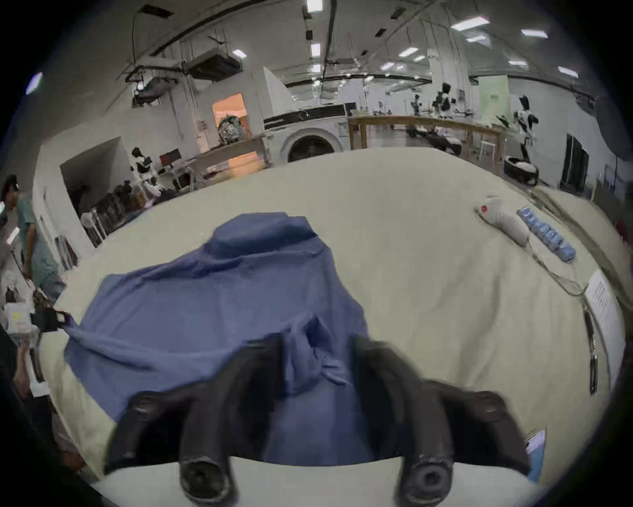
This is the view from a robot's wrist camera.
Prompt: Camera distance of the spot at <211, 119>? A rough figure will do.
Response: about 4.5m

Prompt: What's the distance to the spot at <179, 204> from the camera position? A rough figure will do.
Response: about 0.7m

Prompt: Please determine how far apart the spot at <395, 285> and the spot at <401, 121> are. A rough figure will do.
Response: about 1.4m

Prompt: What depth does the camera see the spot at <190, 109> at? A rough figure will do.
Response: about 3.7m

Prompt: depth of the spot at <173, 133> relative to the spot at <401, 121>, how much more
A rough figure will do.
Response: about 2.8m

Prompt: Now find how far the spot at <211, 119> is from the spot at <179, 204>. A rough figure will do.
Response: about 6.3m

Prompt: What depth does the camera see the spot at <154, 200> at? A rough figure will do.
Response: about 2.6m

